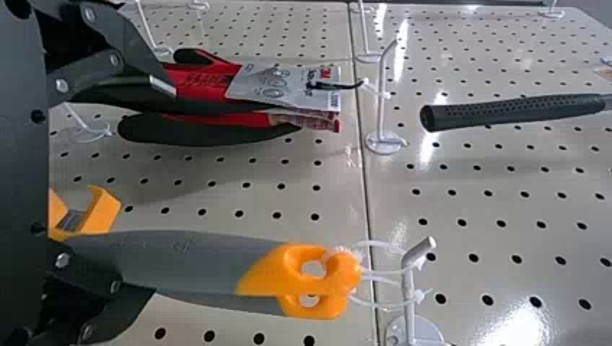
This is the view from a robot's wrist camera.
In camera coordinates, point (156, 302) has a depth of 0.194 m.
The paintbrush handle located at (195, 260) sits 0.110 m from the camera.
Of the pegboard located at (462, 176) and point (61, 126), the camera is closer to the pegboard located at (462, 176).
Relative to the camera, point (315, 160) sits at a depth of 0.280 m.
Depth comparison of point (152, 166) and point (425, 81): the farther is point (425, 81).
